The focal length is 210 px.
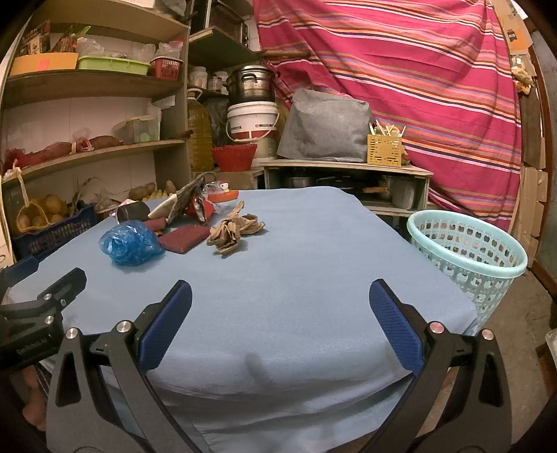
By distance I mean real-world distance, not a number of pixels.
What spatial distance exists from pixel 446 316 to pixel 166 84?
1157 mm

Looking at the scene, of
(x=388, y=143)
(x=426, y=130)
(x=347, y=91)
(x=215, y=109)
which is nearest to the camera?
(x=388, y=143)

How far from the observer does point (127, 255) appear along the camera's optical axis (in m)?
0.238

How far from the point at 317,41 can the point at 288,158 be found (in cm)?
79.9

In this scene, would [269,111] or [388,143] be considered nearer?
[388,143]

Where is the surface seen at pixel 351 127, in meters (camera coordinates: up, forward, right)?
(0.418, 0.851, 0.323)

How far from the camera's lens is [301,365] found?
5.18 inches

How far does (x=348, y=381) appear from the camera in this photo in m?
0.131

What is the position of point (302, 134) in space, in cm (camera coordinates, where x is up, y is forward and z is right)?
(43.5, 101.2, 12.0)

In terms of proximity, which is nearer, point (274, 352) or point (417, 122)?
point (274, 352)

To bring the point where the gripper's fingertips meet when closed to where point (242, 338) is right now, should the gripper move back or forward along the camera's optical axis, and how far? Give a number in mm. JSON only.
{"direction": "forward", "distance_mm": 24}

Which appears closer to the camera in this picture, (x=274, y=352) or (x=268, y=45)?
(x=274, y=352)

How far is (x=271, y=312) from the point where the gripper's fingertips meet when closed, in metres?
0.071

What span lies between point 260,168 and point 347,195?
54.5 centimetres

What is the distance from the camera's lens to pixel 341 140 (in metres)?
0.889

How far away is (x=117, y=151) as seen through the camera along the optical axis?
1.956ft

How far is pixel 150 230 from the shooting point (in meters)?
0.280

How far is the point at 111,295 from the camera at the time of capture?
19.0cm

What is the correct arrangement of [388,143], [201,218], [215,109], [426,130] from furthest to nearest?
1. [215,109]
2. [426,130]
3. [388,143]
4. [201,218]

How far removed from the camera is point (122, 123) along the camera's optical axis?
0.660 m

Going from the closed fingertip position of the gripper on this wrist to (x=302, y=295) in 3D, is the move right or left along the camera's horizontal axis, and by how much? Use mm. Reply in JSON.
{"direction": "right", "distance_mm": 23}

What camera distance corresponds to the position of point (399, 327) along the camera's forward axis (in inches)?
2.79

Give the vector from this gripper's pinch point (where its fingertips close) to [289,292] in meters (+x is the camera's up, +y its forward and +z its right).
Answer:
(-0.035, 0.079, 0.010)

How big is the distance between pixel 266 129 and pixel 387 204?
74.3cm

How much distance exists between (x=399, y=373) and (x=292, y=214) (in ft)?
1.141

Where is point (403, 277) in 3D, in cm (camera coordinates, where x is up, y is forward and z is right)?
(-6.4, 20.9, 14.2)

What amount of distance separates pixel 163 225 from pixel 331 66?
49.48 inches
